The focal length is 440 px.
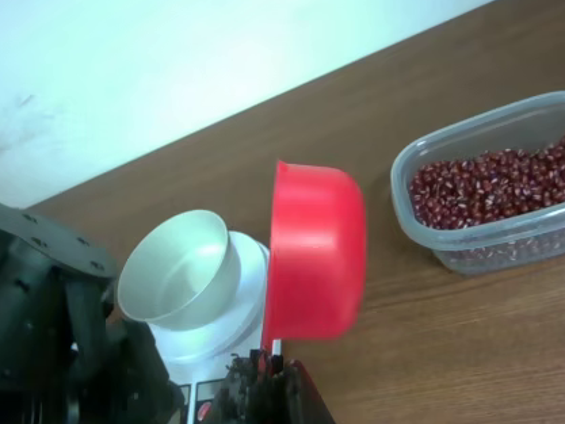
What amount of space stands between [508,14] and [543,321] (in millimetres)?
428

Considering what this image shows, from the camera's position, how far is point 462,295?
0.346 m

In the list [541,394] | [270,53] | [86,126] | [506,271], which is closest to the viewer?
[541,394]

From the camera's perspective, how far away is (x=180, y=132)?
743 mm

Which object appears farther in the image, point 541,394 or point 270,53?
point 270,53

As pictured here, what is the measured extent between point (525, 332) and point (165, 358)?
29.4 cm

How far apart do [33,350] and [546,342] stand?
308 millimetres

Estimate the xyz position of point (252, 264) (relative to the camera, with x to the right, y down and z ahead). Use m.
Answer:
(-0.028, 0.050, 0.416)

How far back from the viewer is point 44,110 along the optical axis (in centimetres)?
71.4

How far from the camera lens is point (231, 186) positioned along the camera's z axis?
59.1cm

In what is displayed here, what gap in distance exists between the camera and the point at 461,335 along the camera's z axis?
1.071 feet

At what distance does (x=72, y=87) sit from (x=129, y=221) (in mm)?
236

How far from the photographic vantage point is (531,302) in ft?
1.048

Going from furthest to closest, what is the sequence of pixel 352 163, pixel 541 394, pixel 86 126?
1. pixel 86 126
2. pixel 352 163
3. pixel 541 394

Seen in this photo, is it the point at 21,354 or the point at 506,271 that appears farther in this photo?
the point at 506,271

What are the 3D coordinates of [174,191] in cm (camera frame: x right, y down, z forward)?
(-16.0, -3.0, 64.9)

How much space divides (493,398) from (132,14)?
61.8 centimetres

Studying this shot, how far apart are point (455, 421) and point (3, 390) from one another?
0.266 metres

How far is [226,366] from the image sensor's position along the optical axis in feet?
1.191

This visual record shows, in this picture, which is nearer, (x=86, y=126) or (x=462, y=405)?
(x=462, y=405)

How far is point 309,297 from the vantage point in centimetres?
9.4

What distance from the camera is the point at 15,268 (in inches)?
6.55

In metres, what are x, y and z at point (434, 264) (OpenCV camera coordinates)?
(0.129, 0.045, 0.375)
